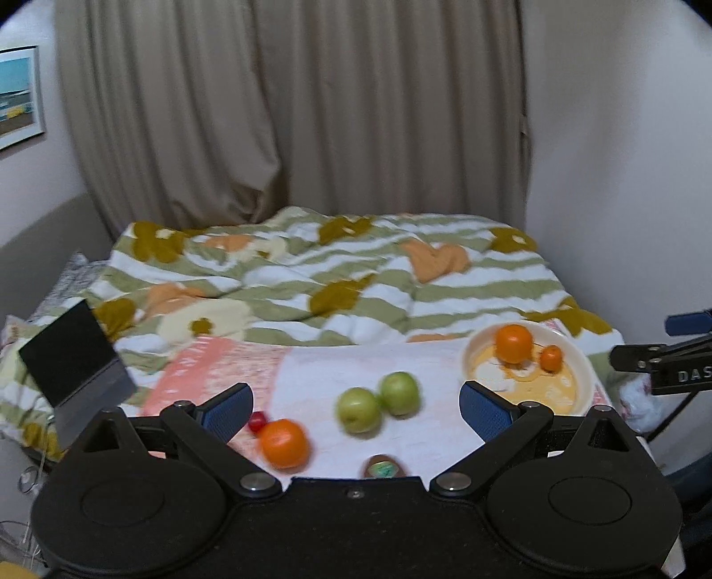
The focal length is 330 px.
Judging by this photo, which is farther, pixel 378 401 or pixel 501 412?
pixel 378 401

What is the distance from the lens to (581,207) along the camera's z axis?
919 millimetres

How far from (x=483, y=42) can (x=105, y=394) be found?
185.4cm

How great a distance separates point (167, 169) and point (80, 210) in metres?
0.54

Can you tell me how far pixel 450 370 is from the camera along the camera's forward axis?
1.496 ft

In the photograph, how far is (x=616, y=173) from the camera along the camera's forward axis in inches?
27.51

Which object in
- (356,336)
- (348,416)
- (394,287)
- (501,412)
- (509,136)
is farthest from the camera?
(509,136)

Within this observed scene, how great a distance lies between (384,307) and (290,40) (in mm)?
1180

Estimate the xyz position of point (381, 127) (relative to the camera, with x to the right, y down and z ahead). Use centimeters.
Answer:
(10.5, -79.9, 129.0)

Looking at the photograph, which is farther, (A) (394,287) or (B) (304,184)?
(B) (304,184)

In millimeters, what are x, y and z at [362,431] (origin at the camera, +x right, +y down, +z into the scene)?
(6, 141, 371)

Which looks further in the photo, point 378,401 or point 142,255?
point 142,255

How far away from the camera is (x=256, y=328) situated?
850mm

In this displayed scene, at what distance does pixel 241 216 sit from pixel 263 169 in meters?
0.28

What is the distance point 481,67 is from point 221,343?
4.745ft

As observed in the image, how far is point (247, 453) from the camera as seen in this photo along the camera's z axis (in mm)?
366

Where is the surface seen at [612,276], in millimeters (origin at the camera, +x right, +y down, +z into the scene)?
(800, -107, 808)

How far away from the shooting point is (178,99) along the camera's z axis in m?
1.05

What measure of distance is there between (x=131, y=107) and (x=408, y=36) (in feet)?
4.16

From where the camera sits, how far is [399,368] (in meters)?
0.47

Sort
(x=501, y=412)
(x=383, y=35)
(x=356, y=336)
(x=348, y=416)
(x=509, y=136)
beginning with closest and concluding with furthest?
(x=501, y=412), (x=348, y=416), (x=356, y=336), (x=383, y=35), (x=509, y=136)

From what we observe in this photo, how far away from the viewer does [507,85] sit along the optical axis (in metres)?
1.09

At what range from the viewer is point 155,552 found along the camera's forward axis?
35 millimetres
